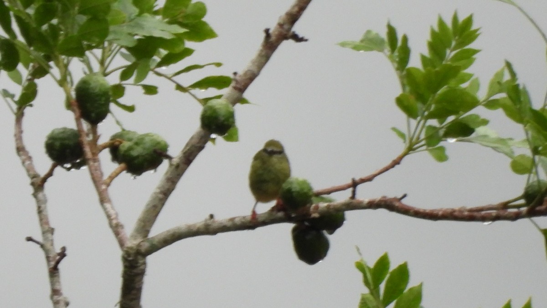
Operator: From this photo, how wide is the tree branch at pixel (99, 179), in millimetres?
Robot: ~12 mm
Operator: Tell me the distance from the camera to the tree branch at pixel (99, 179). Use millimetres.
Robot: ~1152 mm
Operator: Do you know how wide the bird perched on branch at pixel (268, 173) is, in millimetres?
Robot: ~43 mm
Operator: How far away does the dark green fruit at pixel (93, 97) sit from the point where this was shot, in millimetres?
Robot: ~1157 mm
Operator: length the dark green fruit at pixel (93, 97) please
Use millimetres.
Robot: ~58 mm
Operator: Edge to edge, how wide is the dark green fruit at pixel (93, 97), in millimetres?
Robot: ~39 mm
